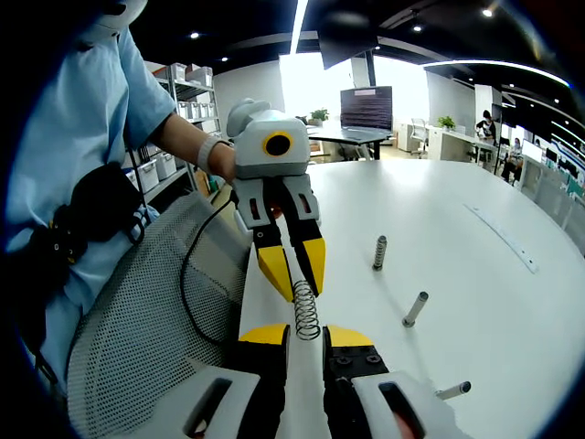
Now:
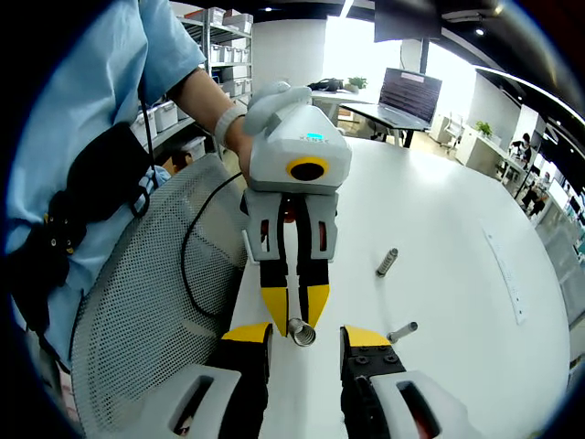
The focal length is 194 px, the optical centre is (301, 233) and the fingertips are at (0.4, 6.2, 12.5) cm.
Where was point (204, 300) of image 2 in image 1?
[207, 327]
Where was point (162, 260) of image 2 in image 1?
[160, 287]
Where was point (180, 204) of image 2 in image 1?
[173, 239]
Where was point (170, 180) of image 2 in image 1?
[161, 215]
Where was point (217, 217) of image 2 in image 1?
[209, 249]
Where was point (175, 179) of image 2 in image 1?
[166, 214]
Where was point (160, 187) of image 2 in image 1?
[153, 222]
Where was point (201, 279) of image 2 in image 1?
[202, 307]
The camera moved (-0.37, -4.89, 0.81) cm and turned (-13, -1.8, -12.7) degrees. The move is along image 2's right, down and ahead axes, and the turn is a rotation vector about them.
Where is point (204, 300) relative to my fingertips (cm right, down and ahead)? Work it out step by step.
In image 1: (207, 327)
Lens distortion: significant, but it mostly cancels in the depth
With the camera's turn undone = (207, 327) rotated by (13, 1.8, 12.7) degrees = (208, 257)
Parallax in y = 257 - 300 = -43 px
Pixels from centre = 257 - 233 = 24 px
Depth = (focal length * move down - pixels from centre * move ahead) / parallax = (194 * (-4.89) - 24 * 0.81) / (-43) = (-948.66 - 19.44) / (-43) = -968.1 / (-43) = 22.5 cm
Right of the camera ≈ -12.9 cm
Down from the camera ≈ 8.9 cm
From the fingertips = (right, down, depth) - fingertips = (-12.9, 8.9, 22.5) - (0.4, 6.2, 12.5) = (-13.3, 2.7, 10.0) cm
Between the fingers? no
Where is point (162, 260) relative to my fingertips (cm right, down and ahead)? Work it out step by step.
In image 1: (160, 287)
Lens distortion: significant, but it mostly cancels in the depth
With the camera's turn undone = (160, 287) rotated by (13, 1.8, 12.7) degrees = (168, 211)
Parallax in y = 211 - 260 = -49 px
Pixels from centre = 211 - 233 = -22 px
Depth = (focal length * move down - pixels from centre * move ahead) / parallax = (194 * (-4.89) - (-22) * 0.81) / (-49) = (-948.66 - (-17.82)) / (-49) = -930.84 / (-49) = 19.0 cm
Right of the camera ≈ -16.8 cm
Down from the camera ≈ 3.3 cm
From the fingertips = (right, down, depth) - fingertips = (-16.8, 3.3, 19.0) - (0.4, 6.2, 12.5) = (-17.2, -2.9, 6.5) cm
Between the fingers? no
